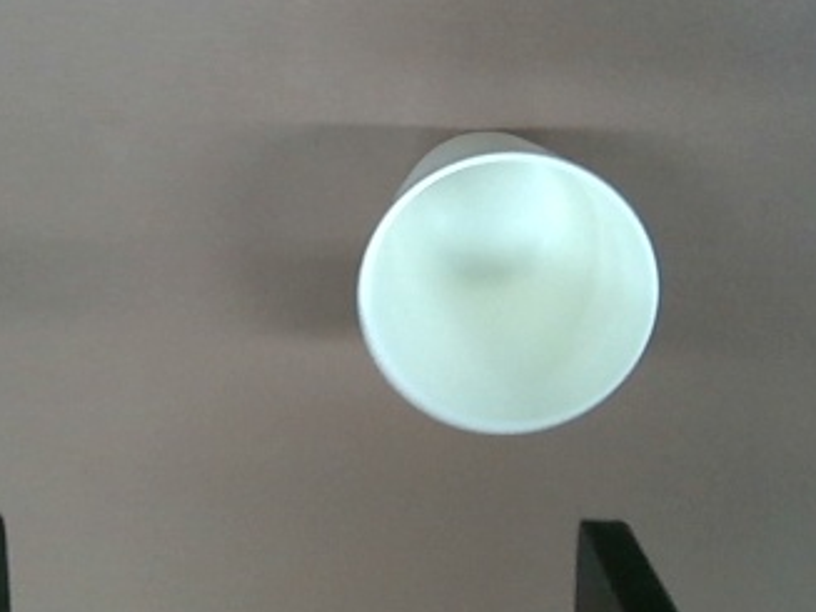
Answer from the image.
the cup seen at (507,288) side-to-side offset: Right: 2.5 inches
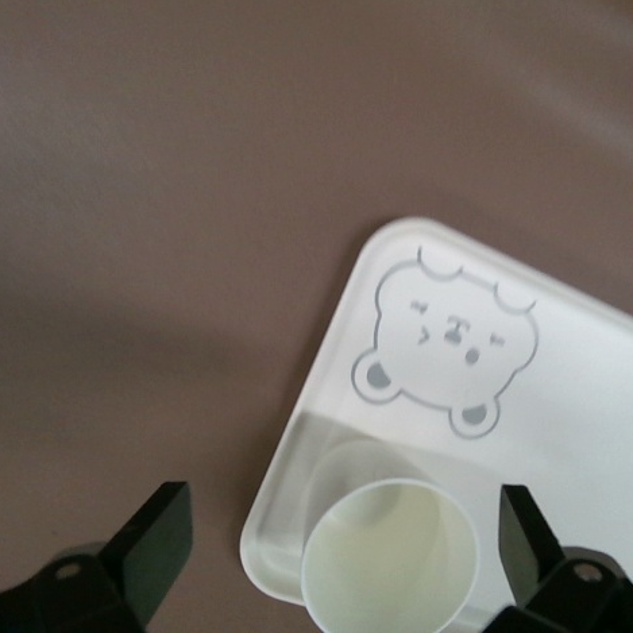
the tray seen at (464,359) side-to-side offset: Right: 2.3 inches
